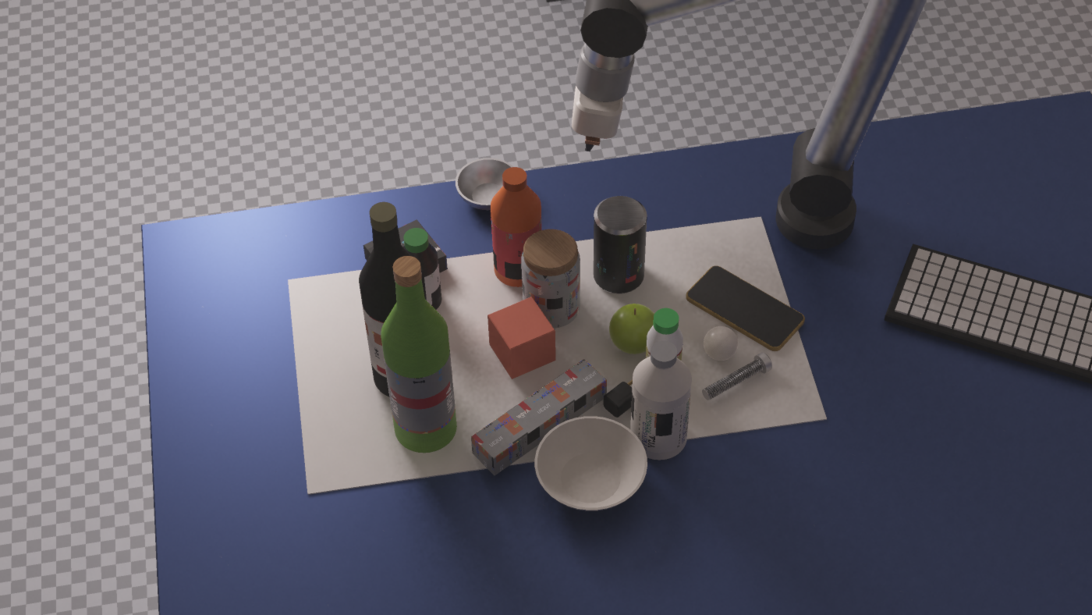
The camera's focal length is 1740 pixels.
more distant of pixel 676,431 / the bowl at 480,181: bowl at 480,181
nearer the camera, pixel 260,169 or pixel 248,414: pixel 248,414
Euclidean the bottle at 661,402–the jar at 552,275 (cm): 24
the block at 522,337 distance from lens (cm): 212
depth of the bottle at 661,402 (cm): 199
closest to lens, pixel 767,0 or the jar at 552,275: jar at 552,275
